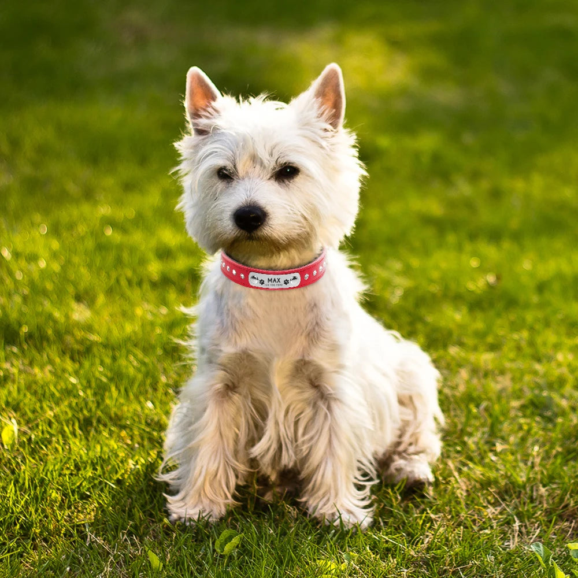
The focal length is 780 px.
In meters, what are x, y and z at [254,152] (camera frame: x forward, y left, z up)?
(3.05, 0.14, 0.53)

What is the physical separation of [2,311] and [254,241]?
7.88ft

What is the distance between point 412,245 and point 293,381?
10.9ft

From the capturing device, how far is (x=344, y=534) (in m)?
3.22

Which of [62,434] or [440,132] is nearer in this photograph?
[62,434]

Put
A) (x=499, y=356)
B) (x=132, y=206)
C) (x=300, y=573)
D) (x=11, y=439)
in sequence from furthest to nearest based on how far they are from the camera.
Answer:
(x=132, y=206), (x=499, y=356), (x=11, y=439), (x=300, y=573)

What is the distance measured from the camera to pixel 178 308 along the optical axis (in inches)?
193

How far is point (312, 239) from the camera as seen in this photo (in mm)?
3162

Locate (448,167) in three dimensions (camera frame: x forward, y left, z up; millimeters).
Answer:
(7902, -1609, 1230)

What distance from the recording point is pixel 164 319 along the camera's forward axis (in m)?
4.90

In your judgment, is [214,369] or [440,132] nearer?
[214,369]

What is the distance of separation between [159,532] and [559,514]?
1.75 meters

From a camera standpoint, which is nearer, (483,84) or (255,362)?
(255,362)

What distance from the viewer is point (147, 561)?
3008mm

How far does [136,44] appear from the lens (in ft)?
31.9

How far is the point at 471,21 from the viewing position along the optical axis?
11.6m

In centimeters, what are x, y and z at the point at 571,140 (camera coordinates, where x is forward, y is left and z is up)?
(871, -315, 166)

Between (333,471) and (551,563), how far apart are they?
0.93 metres

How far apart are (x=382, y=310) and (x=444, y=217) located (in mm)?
1884

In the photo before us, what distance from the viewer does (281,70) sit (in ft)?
30.6

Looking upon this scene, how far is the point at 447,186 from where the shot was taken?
7645mm

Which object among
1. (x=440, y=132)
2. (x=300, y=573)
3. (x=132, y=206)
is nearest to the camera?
(x=300, y=573)

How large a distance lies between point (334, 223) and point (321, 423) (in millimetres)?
855
